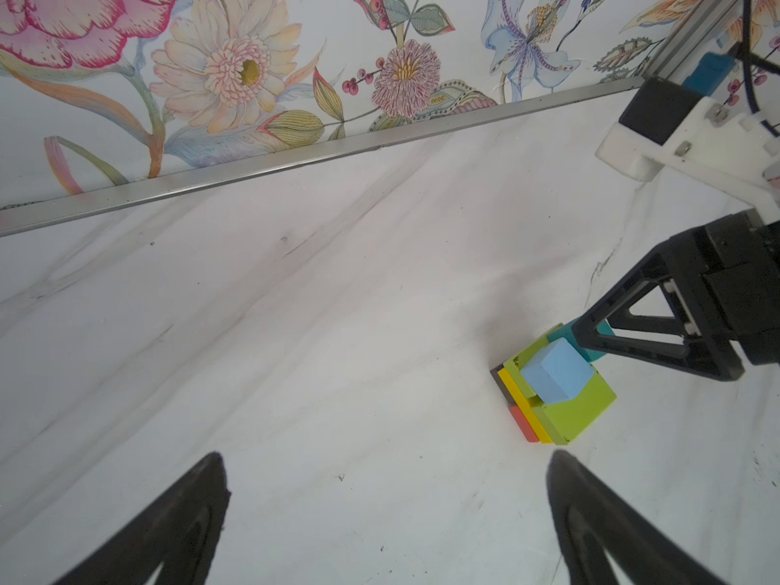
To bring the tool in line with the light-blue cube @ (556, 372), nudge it right.
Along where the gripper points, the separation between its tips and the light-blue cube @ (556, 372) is 113 millimeters.
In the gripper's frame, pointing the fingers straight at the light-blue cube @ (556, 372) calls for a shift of 118 millimeters right and 64 millimeters down.
